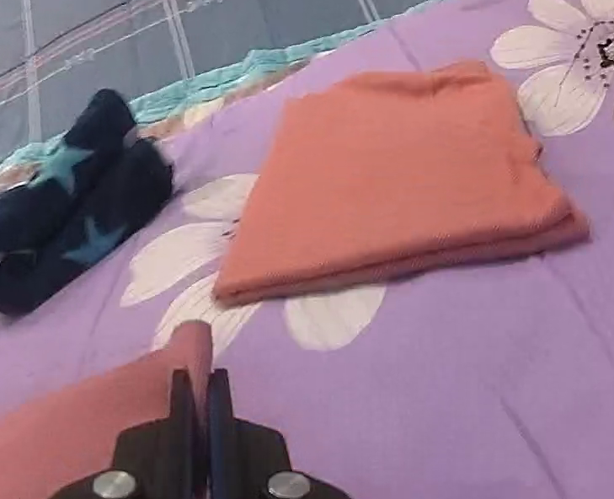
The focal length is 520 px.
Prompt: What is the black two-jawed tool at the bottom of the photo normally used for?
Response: Gripping and picking up objects

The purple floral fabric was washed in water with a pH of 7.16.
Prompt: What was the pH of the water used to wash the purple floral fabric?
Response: The water had a pH of 7.16.

Prompt: If I'm looking through this camera, how far away is the point at column 472, row 238? In meters, please. Use a full sentence.
Response: The image puts the point at column 472, row 238 at a depth of 0.230 meters.

Prompt: I'm trying to tell which is farther from the camera, the point at column 465, row 62 or the folded salmon garment at column 398, row 180. Use a full sentence.
Response: Between the point at column 465, row 62 and the folded salmon garment at column 398, row 180, the greater distance from the camera belongs to the point at column 465, row 62.

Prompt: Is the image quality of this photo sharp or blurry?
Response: Blurry

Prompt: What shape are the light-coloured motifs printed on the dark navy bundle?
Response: Five-pointed stars

